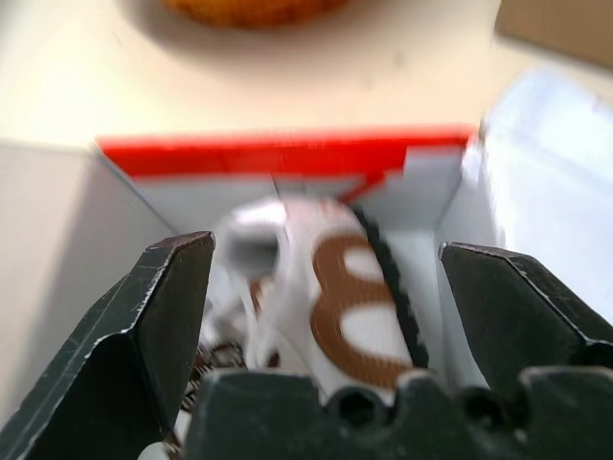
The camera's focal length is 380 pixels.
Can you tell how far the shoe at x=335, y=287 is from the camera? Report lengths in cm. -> 12.9
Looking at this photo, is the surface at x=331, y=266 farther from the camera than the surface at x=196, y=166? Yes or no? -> No.
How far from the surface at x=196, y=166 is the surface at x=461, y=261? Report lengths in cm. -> 10.6
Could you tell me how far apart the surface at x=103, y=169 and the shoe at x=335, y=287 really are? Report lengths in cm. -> 10.6
